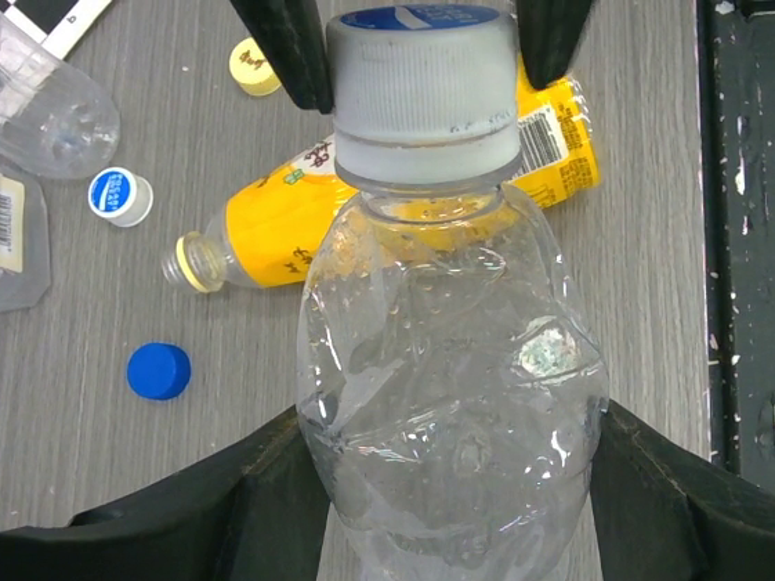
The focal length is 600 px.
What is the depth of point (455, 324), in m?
0.102
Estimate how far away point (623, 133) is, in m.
0.307
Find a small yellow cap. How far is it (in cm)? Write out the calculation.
Location: (250, 69)
Endpoints: (236, 48), (266, 94)
Size in pixels = √((266 - 236)² + (94 - 48)²) = 55 px
Real size ≈ 3.0 cm
Depth = focal length · real size / size in pixels = 600 · 3.0 / 55 = 32.7 cm
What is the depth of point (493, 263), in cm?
10.2
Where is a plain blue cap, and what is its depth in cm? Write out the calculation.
Location: (160, 365)
Endpoints: (127, 370), (189, 370)
Size in pixels = 189 - 127 = 62 px
Real size ≈ 3.2 cm
Depth = focal length · real size / size in pixels = 600 · 3.2 / 62 = 31.0 cm
